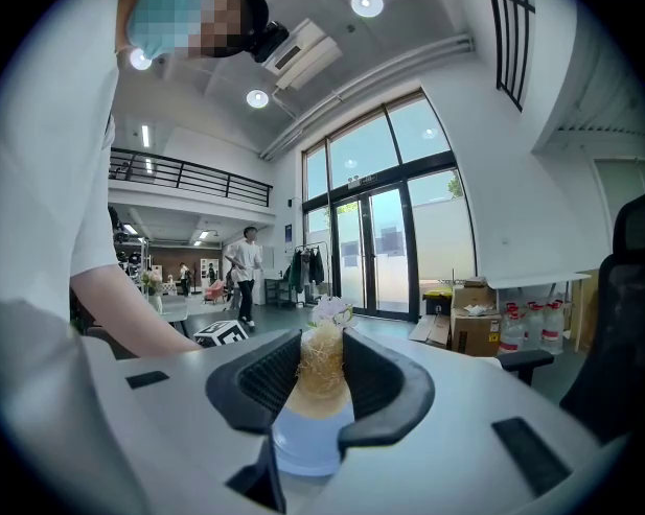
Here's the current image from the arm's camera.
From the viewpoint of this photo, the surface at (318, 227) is 3.64 m away.
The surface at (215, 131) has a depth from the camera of 3.14 m.
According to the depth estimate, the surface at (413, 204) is 2.29 m from the camera.
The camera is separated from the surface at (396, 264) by 2.49 m.
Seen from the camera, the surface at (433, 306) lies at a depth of 1.82 m.
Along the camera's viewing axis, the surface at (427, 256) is 2.16 m out.
